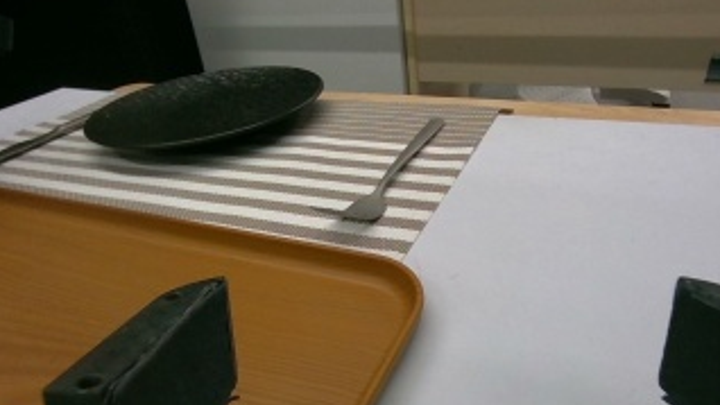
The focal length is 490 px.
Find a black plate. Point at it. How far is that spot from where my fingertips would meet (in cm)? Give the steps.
Where the fingertips would meet: pixel (440, 292), depth ≈ 11.2 cm
Black plate: pixel (207, 107), depth ≈ 46.9 cm
Ahead = object depth - fingertip depth = 46.9 - 11.2 = 35.7 cm
Right of the fingertips ≈ -19.5 cm
Down from the fingertips ≈ -15.6 cm
Distance = √(ahead² + right² + down²) = √(35.7² + (-19.5)² + (-15.6)²) = 43.6 cm
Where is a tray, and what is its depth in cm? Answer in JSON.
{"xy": [44, 268], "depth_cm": 27.1}
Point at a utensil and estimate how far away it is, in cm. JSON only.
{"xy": [367, 209], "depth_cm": 29.9}
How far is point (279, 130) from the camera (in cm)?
42.3
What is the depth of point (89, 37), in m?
1.204
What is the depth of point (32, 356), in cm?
21.3
